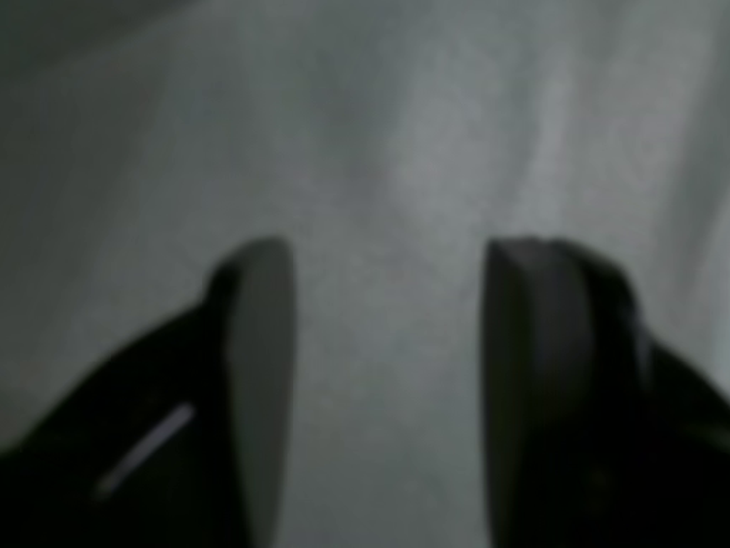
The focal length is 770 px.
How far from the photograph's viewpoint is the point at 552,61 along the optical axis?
0.802 feet

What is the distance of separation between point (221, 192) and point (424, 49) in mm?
74

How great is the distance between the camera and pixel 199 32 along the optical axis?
20.2cm

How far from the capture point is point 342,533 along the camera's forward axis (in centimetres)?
20.5

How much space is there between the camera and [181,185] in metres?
0.20

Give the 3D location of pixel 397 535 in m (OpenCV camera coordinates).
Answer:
(0.009, 0.074, 0.211)

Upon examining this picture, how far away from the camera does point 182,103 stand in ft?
0.65

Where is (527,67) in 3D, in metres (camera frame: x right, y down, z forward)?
(0.050, -0.063, 0.240)

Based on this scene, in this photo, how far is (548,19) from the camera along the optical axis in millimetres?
245

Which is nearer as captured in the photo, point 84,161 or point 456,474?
point 84,161

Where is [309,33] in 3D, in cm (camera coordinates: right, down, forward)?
(-1.5, -6.4, 21.3)

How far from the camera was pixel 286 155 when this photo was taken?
20.8cm

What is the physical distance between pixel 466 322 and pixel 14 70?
0.13 meters

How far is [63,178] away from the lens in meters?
0.19

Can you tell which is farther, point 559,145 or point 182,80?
point 559,145

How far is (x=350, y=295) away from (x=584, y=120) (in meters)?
0.10

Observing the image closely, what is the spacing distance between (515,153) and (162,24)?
0.347 ft

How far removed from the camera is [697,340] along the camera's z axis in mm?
260

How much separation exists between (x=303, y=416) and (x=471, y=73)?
112 mm

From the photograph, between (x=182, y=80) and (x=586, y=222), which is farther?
(x=586, y=222)

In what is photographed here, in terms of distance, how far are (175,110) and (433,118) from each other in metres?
0.07
